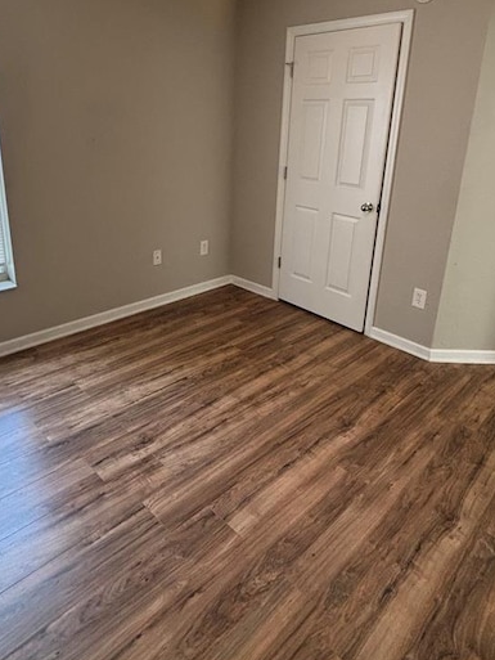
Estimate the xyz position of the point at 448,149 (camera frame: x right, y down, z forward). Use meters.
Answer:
(1.17, -1.07, 2.41)

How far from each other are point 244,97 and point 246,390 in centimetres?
235

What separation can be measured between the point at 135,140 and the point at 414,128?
184 cm

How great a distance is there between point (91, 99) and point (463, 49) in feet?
7.27

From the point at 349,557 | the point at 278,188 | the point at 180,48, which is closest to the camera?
the point at 349,557

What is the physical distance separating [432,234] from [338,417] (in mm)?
1258

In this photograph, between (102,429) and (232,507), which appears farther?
(102,429)

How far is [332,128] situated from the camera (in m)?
2.85

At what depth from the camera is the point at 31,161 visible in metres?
2.42

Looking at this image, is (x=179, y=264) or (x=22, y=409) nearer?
(x=22, y=409)

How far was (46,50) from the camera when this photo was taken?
2238 mm

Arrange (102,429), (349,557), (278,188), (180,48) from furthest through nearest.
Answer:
1. (278,188)
2. (180,48)
3. (102,429)
4. (349,557)

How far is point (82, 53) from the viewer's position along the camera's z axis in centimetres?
237

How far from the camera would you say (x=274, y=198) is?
3393mm

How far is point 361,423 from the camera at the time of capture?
91.3 inches

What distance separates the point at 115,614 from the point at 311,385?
4.82 feet

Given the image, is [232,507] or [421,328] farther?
[421,328]

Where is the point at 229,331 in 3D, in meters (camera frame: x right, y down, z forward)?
(-0.14, -0.03, 3.16)

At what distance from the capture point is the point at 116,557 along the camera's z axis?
1.63m

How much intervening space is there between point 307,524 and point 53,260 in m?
2.14

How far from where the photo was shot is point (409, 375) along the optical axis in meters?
2.73

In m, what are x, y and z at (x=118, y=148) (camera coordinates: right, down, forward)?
(-0.89, -1.26, 2.77)

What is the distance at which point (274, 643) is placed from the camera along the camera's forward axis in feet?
4.70
